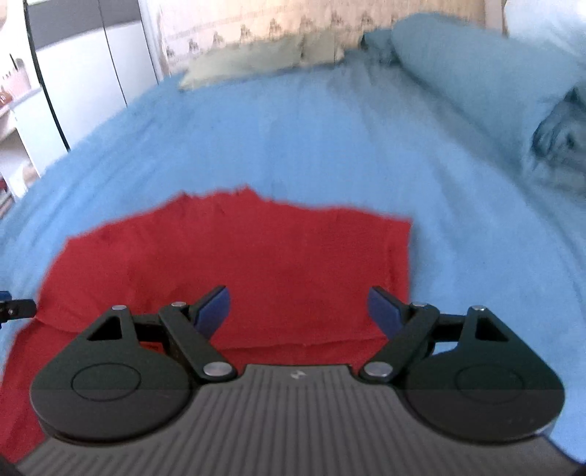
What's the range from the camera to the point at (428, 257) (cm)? Roughly 24.4cm.
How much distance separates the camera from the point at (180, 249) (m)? Roughly 0.294m.
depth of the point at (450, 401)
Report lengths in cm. Roughly 4.3cm.
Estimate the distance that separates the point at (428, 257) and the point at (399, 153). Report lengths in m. Roughly 0.210m.
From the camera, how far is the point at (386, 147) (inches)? Roughly 16.3in.
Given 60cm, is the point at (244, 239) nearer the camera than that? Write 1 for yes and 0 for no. 1
